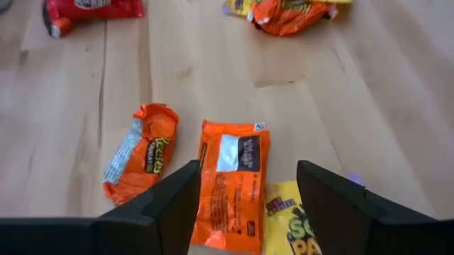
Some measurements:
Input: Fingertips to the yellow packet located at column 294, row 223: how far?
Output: 5.4 cm.
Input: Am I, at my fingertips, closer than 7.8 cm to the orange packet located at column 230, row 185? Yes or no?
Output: Yes.
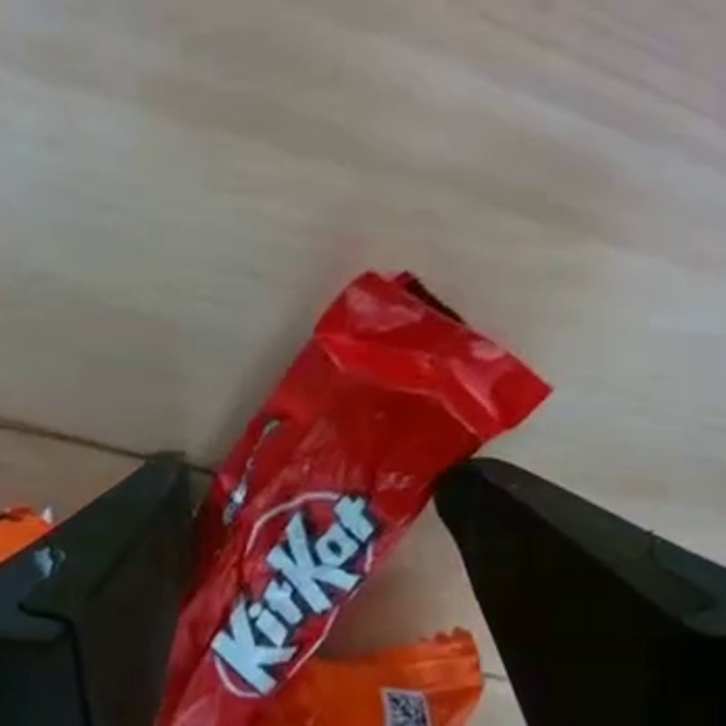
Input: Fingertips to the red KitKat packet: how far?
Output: 1.3 cm.
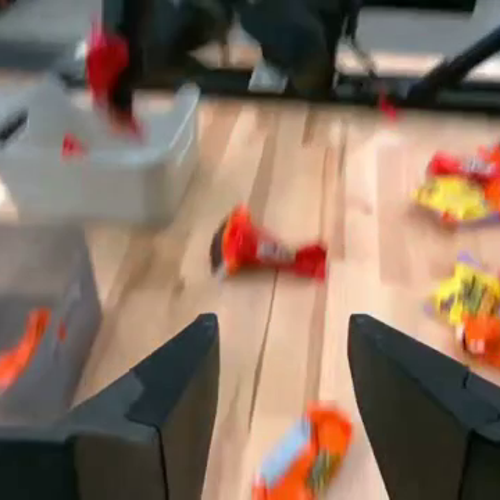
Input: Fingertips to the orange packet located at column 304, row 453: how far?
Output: 19.5 cm.
